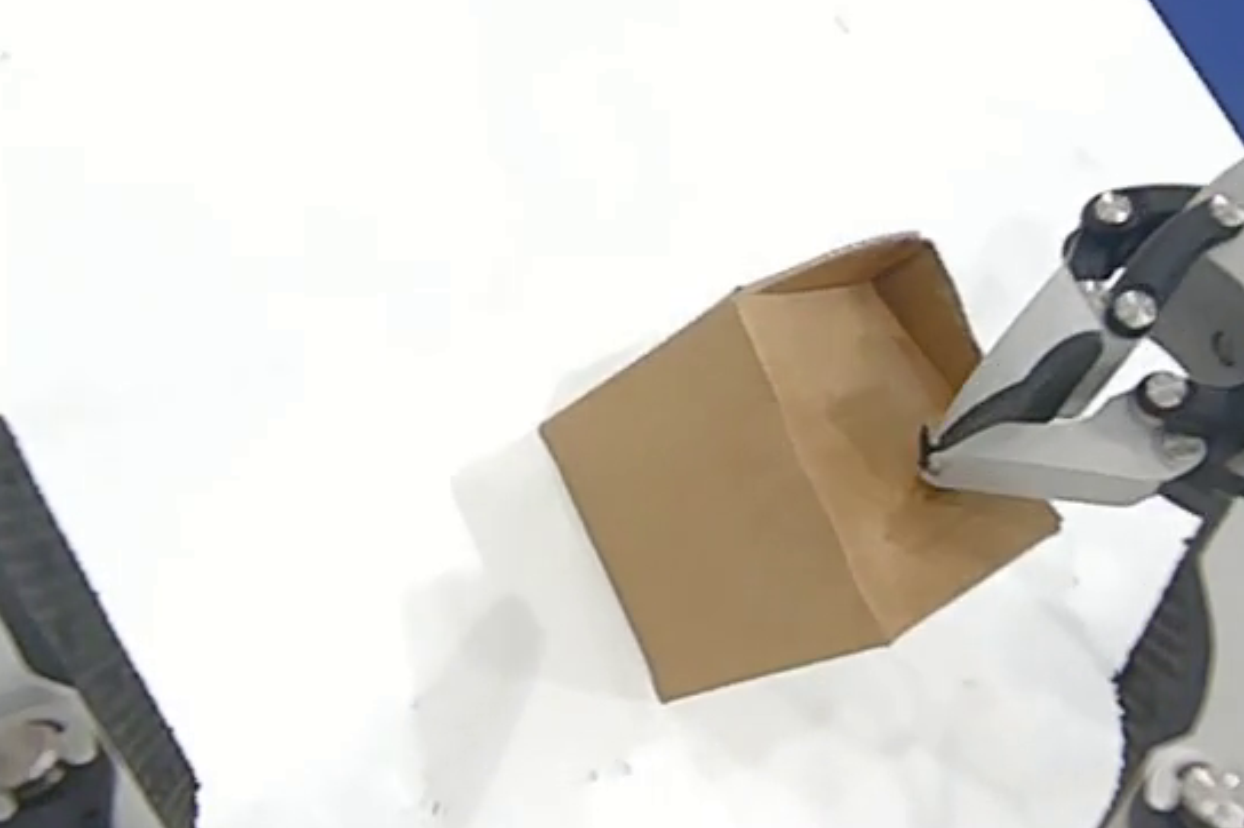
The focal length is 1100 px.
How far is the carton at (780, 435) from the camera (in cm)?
23.2
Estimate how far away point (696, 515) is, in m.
0.258
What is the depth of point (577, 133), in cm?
33.5
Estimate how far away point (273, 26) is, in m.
0.284
